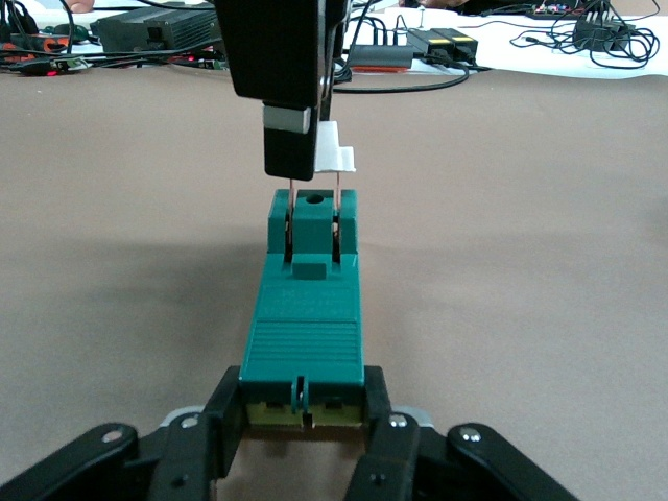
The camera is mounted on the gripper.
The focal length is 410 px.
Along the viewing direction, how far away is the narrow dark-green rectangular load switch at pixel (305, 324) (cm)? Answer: Close to 15.7cm.
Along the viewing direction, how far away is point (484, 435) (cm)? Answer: Close to 10.7cm.
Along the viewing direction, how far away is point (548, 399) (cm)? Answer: Close to 16.4cm.
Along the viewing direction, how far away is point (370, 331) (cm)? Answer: Close to 19.3cm.
